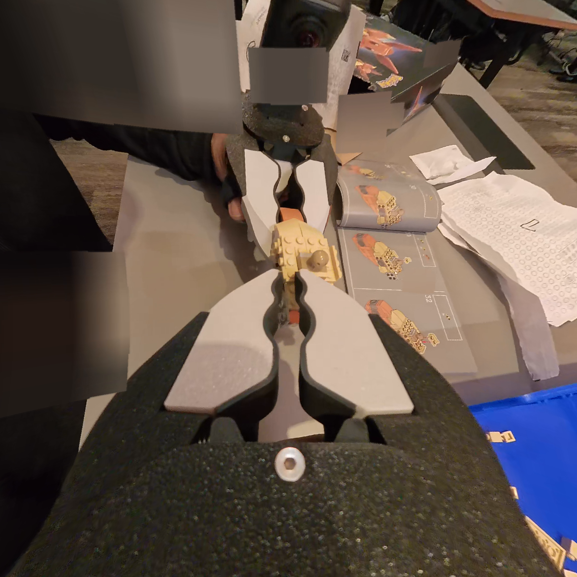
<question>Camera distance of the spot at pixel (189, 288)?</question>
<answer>26.2 centimeters</answer>
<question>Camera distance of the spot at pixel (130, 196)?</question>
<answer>30.7 centimeters</answer>
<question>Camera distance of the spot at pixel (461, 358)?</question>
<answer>26.1 centimeters</answer>
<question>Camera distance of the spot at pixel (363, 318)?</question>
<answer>9.4 centimeters</answer>
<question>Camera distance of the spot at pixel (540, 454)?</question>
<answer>22.6 centimeters</answer>
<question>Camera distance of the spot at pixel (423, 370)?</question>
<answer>7.4 centimeters</answer>
